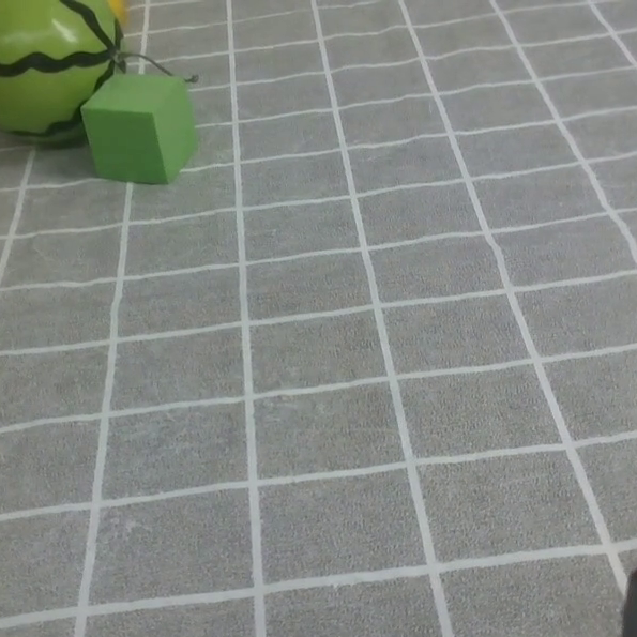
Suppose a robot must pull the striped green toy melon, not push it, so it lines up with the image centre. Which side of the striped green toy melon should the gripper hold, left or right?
Right.
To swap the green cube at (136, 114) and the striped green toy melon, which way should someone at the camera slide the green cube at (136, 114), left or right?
Left.
